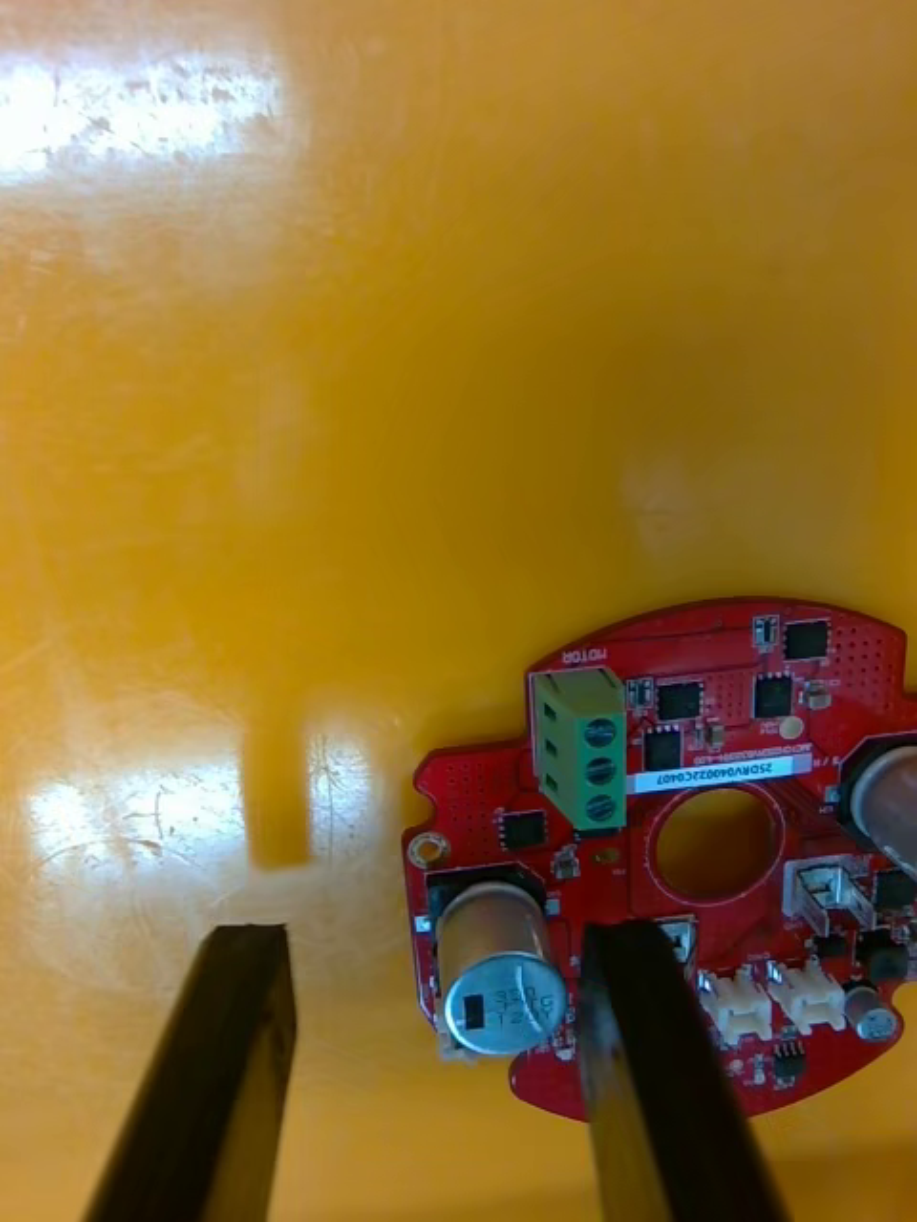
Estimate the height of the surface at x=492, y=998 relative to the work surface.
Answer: about 1.0 in
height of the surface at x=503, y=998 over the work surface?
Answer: about 1.0 in
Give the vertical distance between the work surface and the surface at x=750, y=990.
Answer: about 0.6 in
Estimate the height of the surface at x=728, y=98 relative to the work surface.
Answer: about 0.0 in
